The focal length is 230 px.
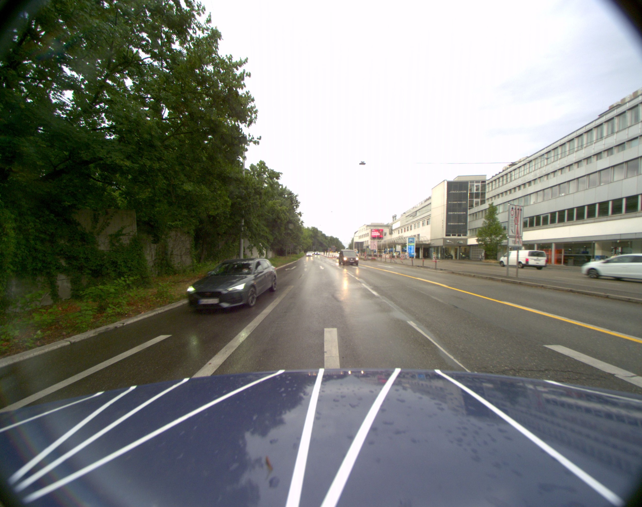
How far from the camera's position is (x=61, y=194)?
261 inches

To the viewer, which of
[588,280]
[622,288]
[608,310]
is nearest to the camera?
[608,310]

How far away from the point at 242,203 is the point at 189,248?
14.5 ft

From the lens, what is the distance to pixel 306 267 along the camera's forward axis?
2392 centimetres

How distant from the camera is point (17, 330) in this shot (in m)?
4.70

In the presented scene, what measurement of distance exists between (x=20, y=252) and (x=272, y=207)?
24.4 m

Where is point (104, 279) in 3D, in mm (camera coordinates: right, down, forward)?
(-7613, 829, 7870)

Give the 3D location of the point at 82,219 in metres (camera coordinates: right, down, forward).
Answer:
(-8.24, -1.26, 7.76)

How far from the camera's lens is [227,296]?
6044 mm

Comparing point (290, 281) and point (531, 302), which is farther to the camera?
point (290, 281)

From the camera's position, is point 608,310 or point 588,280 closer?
point 608,310

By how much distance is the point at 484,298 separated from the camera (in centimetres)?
764

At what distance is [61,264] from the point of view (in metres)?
7.25

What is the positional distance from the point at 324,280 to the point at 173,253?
29.1ft

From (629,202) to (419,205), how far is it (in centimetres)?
5167

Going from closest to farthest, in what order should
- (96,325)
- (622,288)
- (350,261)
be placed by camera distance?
(96,325) → (622,288) → (350,261)

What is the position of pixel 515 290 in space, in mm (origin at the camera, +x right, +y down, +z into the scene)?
(7841, 1378, 9167)

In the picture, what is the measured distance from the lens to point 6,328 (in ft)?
16.1

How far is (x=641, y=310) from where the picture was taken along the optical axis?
590 cm

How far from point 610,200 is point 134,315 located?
1580 inches

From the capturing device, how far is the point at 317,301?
771cm

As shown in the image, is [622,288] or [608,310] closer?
[608,310]

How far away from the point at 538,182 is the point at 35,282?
5589 cm
